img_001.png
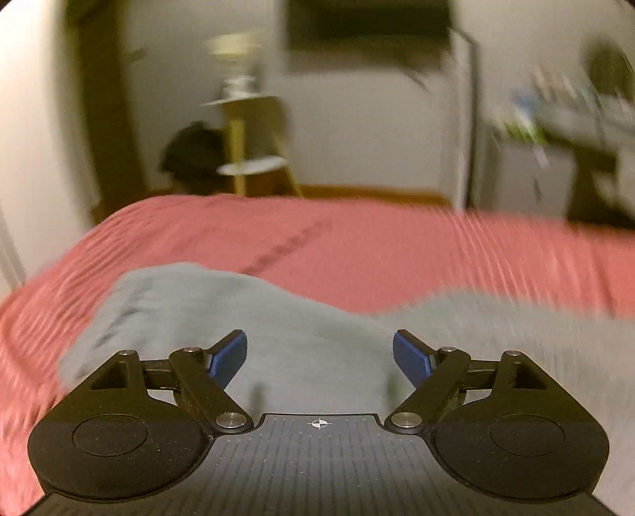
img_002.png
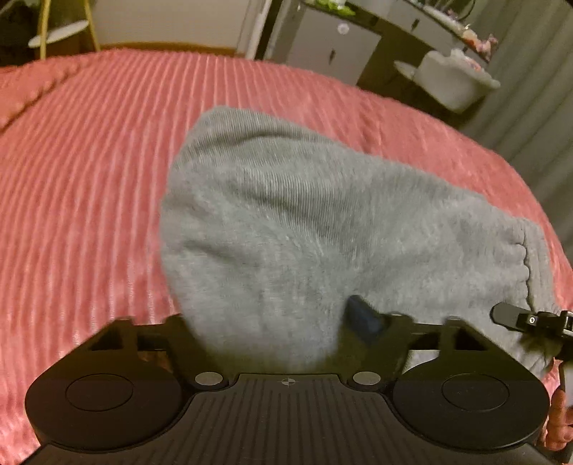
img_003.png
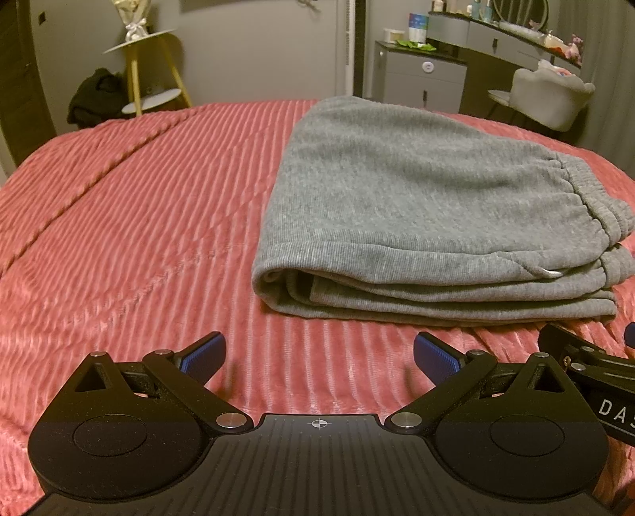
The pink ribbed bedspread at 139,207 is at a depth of 11.3 inches.
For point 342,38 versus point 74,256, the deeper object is point 342,38.
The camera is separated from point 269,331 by 7.6 inches.
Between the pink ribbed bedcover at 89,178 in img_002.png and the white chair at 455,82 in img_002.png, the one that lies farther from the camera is the white chair.
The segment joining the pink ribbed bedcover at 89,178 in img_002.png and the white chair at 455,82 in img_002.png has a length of 57.4 inches.
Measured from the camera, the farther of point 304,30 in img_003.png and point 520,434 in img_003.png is point 304,30 in img_003.png.
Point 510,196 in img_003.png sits 7.6 inches from the camera.
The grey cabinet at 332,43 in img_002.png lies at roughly 40.6 inches from the camera.
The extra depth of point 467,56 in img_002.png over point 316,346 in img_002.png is 35.1 inches.
